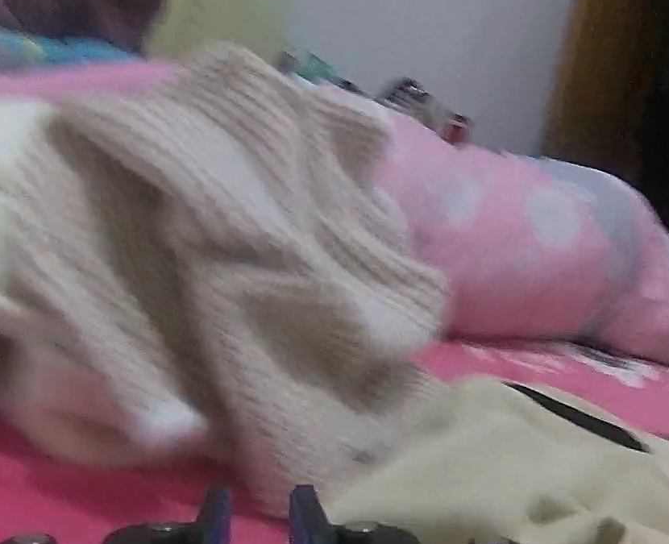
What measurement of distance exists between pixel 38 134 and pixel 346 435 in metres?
0.33

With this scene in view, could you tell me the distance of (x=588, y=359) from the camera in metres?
0.86

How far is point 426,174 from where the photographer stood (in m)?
0.73

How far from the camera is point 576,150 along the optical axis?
229.5 centimetres

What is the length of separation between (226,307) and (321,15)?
2.37 m

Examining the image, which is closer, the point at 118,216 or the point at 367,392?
the point at 118,216

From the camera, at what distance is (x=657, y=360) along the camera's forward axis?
0.96 m

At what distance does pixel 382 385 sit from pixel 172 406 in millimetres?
223

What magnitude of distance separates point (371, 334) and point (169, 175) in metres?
0.17

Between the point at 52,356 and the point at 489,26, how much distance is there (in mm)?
2594

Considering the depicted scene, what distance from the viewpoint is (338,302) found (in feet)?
1.25

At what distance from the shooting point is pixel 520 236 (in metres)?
0.76

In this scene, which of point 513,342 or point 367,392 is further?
point 513,342

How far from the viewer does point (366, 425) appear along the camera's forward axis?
41.6 cm

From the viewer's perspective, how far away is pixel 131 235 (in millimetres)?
387

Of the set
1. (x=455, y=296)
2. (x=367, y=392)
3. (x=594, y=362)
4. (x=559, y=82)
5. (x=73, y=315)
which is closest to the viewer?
(x=73, y=315)

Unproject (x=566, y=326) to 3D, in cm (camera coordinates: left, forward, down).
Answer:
(-34.5, 84.3, 7.2)

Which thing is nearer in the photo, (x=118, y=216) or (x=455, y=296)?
(x=118, y=216)

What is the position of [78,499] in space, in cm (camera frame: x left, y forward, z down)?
(15.1, 31.5, 13.3)

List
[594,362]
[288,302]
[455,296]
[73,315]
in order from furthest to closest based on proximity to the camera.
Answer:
[594,362]
[455,296]
[288,302]
[73,315]

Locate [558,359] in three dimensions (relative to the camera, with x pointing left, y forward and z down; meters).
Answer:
(-0.324, 0.815, 0.117)

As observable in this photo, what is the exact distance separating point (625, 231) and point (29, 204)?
2.722ft

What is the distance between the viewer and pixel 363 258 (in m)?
0.55
